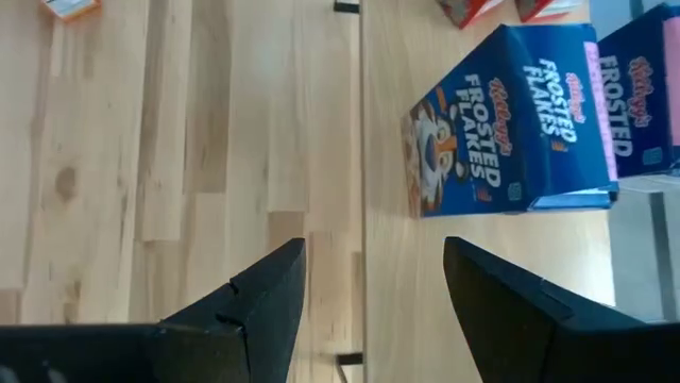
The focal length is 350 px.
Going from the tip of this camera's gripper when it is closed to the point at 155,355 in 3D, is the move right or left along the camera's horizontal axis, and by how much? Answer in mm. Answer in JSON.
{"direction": "left", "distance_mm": 32}

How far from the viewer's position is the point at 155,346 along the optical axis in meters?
0.04

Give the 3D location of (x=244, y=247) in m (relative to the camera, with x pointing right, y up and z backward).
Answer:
(-0.107, -0.059, -0.361)

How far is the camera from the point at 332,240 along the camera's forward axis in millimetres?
378

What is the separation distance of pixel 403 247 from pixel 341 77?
24.1 cm

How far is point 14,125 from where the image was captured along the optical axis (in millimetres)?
336

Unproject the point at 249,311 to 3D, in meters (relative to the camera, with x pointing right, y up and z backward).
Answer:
(-0.018, -0.022, -0.062)

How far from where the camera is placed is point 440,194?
193 mm

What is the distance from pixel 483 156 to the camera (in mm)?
154

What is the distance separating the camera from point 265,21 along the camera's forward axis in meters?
0.39

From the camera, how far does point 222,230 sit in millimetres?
359

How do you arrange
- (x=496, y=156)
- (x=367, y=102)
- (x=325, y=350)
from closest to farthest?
(x=496, y=156)
(x=367, y=102)
(x=325, y=350)

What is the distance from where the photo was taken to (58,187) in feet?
1.10

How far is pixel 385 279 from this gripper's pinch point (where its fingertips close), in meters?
0.13

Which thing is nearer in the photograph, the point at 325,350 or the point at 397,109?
the point at 397,109

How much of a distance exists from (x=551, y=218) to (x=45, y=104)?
0.48 m

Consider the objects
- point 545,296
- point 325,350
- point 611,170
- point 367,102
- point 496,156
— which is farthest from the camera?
point 325,350

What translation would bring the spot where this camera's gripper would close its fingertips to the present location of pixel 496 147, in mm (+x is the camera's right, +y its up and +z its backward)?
(53, 37, -37)

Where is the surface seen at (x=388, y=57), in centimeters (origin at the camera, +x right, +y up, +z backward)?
(3.1, 9.8, -25.3)

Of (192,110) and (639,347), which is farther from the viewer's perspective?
(192,110)

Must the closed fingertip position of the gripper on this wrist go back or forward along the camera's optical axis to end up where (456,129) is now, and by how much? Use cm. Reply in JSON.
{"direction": "forward", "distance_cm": 6.5}

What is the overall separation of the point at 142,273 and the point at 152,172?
0.10m

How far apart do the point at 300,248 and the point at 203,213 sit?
0.965 feet

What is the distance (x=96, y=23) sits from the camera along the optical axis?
14.19 inches

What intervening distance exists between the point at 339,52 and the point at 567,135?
32.6 cm

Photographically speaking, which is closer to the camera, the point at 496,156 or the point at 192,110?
the point at 496,156

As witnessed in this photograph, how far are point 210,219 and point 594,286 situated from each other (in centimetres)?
34.7
